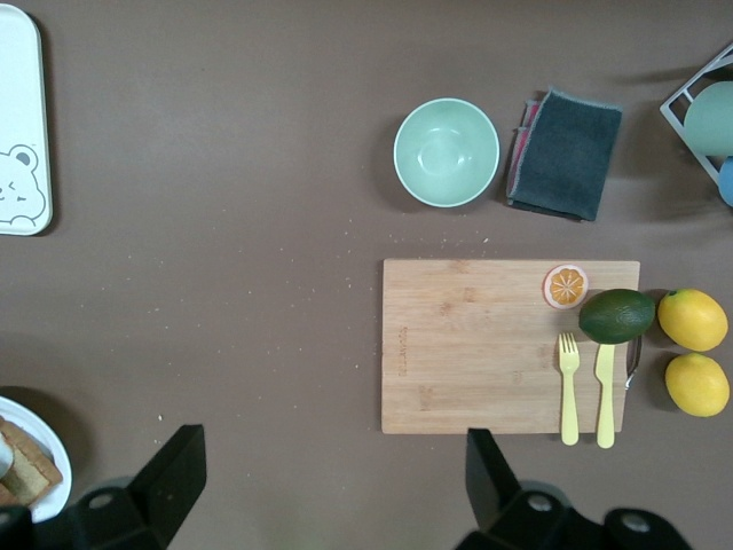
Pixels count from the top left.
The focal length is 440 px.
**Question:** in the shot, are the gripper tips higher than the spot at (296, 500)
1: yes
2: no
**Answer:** 1

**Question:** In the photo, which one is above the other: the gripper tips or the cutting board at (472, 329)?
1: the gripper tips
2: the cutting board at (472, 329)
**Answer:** 2

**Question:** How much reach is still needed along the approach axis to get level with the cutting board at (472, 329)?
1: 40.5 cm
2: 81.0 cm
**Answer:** 1

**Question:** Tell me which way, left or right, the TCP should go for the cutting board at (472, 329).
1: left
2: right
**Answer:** 2

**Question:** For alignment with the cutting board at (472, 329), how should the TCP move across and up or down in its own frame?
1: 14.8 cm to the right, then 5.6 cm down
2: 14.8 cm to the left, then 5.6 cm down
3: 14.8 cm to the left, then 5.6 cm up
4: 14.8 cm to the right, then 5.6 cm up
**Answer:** 1

